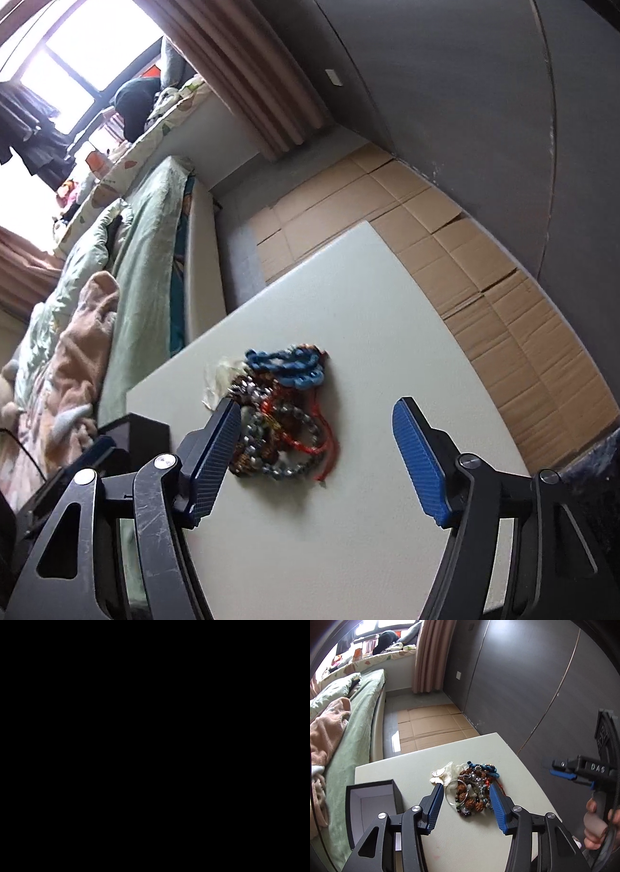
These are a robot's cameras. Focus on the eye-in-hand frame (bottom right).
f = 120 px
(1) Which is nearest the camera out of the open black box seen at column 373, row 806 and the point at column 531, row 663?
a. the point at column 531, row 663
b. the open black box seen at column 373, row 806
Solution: b
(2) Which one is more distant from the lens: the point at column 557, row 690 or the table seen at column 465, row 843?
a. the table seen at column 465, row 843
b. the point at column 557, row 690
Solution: b
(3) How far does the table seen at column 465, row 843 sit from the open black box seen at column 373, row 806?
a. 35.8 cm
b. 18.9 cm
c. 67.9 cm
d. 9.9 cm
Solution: b
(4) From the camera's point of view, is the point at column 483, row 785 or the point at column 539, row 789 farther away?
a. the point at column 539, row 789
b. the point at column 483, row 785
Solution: a
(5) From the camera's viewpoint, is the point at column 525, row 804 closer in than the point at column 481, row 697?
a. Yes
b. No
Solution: a
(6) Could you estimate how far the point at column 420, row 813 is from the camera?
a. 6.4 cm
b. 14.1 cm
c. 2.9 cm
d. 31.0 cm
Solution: a
